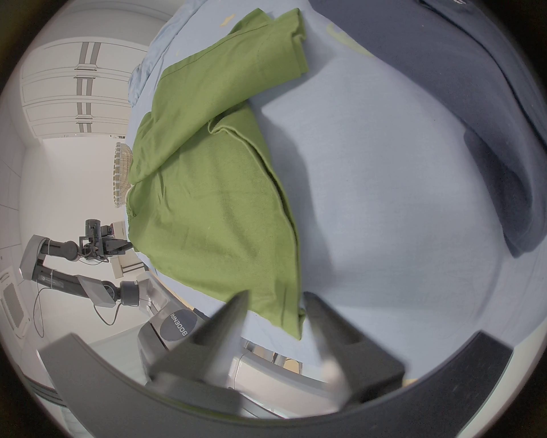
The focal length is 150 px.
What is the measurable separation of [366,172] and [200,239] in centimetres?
18.1

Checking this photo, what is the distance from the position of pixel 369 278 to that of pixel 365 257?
0.013 m

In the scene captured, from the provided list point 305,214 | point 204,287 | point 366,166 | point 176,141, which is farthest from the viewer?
point 204,287

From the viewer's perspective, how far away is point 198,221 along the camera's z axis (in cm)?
17.1

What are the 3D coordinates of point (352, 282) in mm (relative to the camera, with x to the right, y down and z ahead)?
(44, 35, 72)

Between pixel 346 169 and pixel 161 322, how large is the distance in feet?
1.186

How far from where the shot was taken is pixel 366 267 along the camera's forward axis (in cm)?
6.8

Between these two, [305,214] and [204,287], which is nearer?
[305,214]

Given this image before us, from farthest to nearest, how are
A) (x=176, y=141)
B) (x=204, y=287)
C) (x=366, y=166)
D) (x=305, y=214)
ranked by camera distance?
(x=204, y=287)
(x=176, y=141)
(x=305, y=214)
(x=366, y=166)

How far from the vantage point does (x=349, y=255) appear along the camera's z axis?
0.072 metres

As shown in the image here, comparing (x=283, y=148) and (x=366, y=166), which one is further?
(x=283, y=148)

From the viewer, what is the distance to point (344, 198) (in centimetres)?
7.1

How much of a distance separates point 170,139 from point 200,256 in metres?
0.152

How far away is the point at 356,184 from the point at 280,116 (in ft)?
0.207

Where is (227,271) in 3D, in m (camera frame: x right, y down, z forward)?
(-0.049, 0.055, 0.148)

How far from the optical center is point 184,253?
0.617ft

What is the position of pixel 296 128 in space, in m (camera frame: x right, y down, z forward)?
(0.014, -0.054, 0.079)

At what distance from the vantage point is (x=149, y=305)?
0.319 meters

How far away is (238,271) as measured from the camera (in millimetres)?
140

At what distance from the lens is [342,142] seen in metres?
0.067

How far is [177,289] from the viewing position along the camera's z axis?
23.5 cm

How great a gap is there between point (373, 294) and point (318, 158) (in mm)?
81

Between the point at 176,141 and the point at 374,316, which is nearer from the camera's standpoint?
the point at 374,316
